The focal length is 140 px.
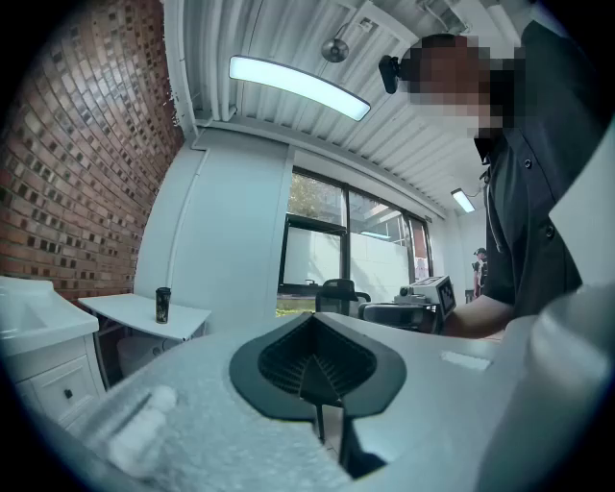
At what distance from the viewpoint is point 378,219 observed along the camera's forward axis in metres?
2.407

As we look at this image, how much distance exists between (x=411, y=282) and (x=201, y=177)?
11.748 ft

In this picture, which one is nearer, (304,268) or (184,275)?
(184,275)

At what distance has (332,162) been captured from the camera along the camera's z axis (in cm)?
182.8

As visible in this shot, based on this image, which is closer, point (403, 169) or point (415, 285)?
point (415, 285)

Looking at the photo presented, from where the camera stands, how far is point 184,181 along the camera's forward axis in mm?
1121

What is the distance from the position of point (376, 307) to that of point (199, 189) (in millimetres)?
1649

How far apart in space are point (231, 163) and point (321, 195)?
4.103 feet

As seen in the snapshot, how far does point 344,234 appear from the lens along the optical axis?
1.995 metres

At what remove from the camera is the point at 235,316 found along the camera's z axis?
1.084 meters

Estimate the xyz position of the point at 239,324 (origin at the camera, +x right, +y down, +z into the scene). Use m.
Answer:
(-0.599, 0.692, 1.080)

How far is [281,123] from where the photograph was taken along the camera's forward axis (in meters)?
1.511

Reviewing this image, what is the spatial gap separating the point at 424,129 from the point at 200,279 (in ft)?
9.954

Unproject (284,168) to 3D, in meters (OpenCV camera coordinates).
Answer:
(-0.285, -0.867, 1.547)

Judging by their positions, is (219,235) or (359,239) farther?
(359,239)

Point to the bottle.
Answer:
(162,305)

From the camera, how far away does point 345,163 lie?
1884 mm

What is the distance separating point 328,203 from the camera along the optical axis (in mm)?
2062
